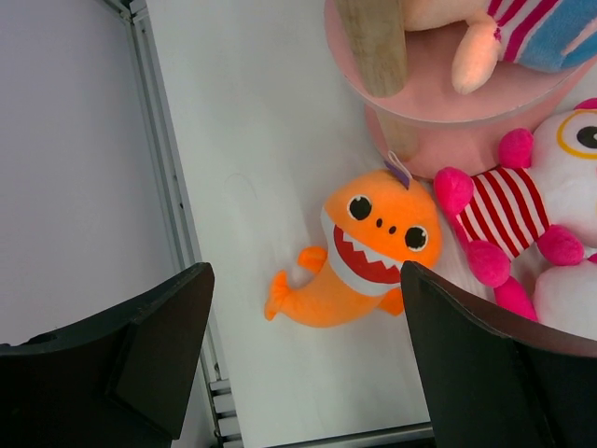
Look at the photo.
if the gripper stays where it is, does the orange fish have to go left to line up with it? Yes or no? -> Yes
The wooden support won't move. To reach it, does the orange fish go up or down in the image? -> up
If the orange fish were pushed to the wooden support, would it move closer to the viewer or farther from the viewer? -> closer
